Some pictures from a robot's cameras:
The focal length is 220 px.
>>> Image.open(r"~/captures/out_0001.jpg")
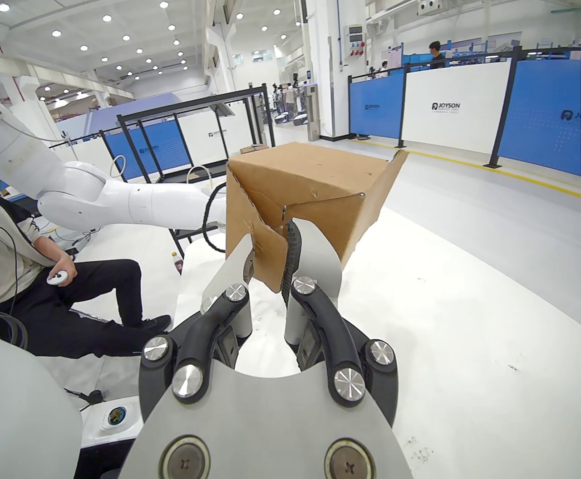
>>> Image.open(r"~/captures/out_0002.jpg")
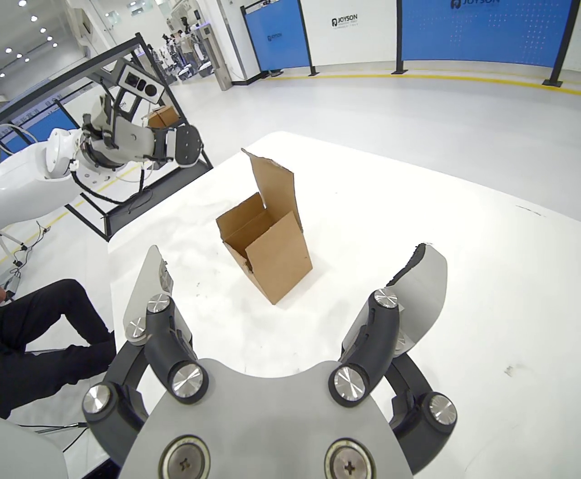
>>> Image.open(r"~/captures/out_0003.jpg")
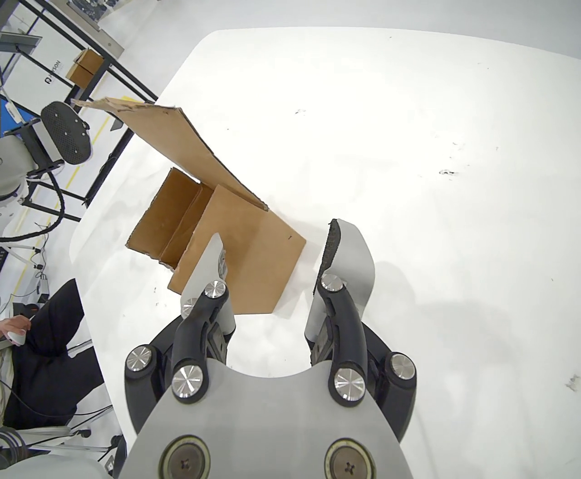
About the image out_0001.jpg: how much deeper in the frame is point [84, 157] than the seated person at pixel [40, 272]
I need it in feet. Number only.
6.1
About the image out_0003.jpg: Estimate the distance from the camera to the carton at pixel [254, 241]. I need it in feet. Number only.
0.5
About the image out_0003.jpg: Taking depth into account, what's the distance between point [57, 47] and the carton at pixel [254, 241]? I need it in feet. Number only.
11.2
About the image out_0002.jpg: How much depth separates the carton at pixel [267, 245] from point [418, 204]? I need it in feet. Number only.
0.3
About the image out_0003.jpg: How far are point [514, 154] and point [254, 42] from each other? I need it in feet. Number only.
1.3
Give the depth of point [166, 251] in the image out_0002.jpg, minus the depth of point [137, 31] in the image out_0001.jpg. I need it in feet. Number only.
-11.2
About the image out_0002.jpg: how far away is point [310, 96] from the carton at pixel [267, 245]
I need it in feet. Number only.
8.8
